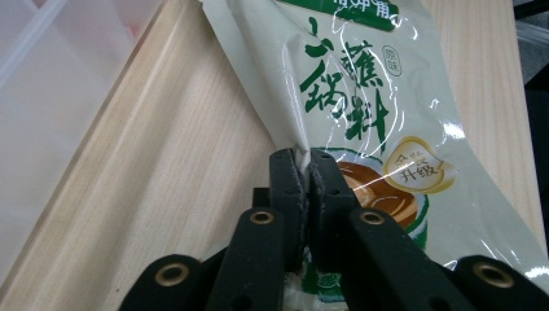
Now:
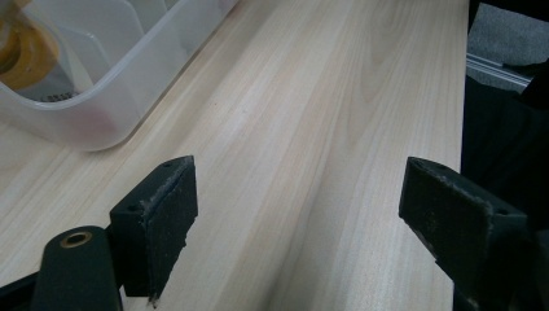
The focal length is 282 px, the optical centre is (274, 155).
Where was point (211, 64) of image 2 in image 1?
[103, 185]
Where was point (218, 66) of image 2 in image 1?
[116, 190]
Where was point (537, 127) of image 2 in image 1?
out of view
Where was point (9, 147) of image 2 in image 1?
out of view
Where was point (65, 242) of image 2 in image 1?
on the gripper
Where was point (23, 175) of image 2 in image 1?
out of view
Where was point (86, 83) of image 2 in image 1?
out of view
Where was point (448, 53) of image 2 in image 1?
[498, 97]
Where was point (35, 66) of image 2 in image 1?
out of view
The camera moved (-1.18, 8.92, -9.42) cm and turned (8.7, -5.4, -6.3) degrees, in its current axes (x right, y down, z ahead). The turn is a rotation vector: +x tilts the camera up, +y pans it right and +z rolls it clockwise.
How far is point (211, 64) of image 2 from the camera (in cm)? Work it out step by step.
In image 1: (103, 185)
Lens distortion: small
Corrected for the turn = (103, 185) rotated by (-8.7, 5.4, 6.3) degrees = (130, 209)
Shift in y = 209 - 64 = 145 px
Pixels from centre = 209 - 155 = 54 px
Depth = (focal length · move down - pixels from centre · move ahead) / shift = (282 · 8.92 - 54 · (-9.42)) / 145 = (2515.44 - (-508.68)) / 145 = 3024.12 / 145 = 20.9 cm
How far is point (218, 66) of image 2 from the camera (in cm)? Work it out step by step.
In image 1: (116, 190)
Lens distortion: small
Corrected for the turn = (116, 190) rotated by (-8.7, 5.4, 6.3) degrees = (141, 216)
Shift in y = 216 - 66 = 150 px
Pixels from centre = 216 - 155 = 61 px
Depth = (focal length · move down - pixels from centre · move ahead) / shift = (282 · 8.92 - 61 · (-9.42)) / 150 = (2515.44 - (-574.62)) / 150 = 3090.06 / 150 = 20.6 cm
